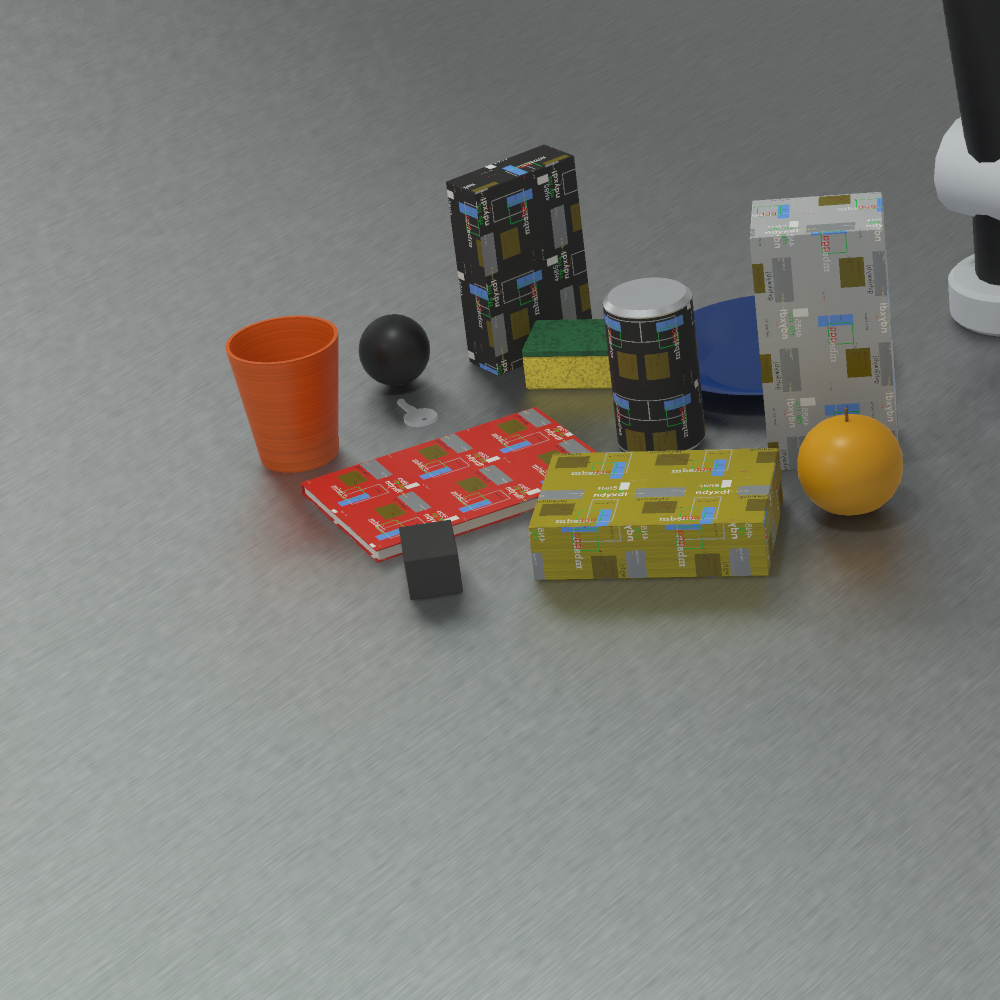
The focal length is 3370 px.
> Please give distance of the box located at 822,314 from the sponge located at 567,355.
0.28 metres
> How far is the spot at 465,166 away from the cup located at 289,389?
0.62 metres
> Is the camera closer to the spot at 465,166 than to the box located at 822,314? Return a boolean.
false
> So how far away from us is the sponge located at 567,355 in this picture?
2.61 metres
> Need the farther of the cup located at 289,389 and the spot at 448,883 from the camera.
the cup located at 289,389
